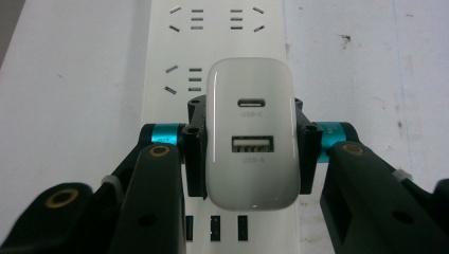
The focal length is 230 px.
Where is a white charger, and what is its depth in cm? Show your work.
Location: (251, 155)
Opposite edges: (252, 58), (252, 209)
Apparent size = 209 - 58 = 151 px
Real size ≈ 6.0 cm
Depth = focal length × real size / apparent size = 230 × 6.0 / 151 = 9.1 cm
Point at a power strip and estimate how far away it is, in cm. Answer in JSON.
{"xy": [204, 31], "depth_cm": 14.6}
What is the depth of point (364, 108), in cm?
16.6
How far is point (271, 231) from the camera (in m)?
0.118
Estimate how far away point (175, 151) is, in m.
0.075
